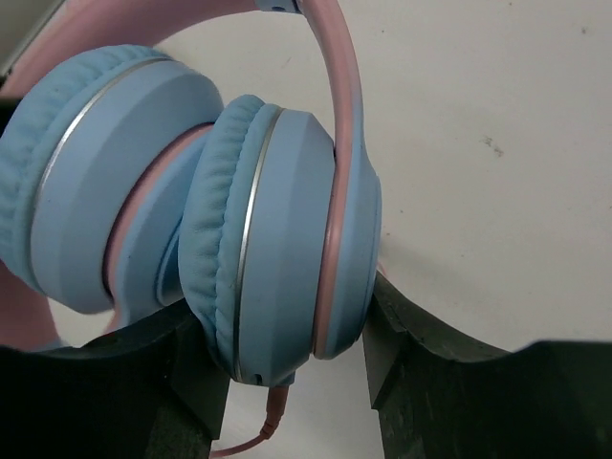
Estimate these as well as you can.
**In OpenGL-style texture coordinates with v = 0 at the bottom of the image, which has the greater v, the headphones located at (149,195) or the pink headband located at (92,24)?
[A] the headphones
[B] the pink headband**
B

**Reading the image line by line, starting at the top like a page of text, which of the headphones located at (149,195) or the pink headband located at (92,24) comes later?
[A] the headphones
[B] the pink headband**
A

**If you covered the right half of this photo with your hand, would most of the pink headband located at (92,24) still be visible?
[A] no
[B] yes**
B

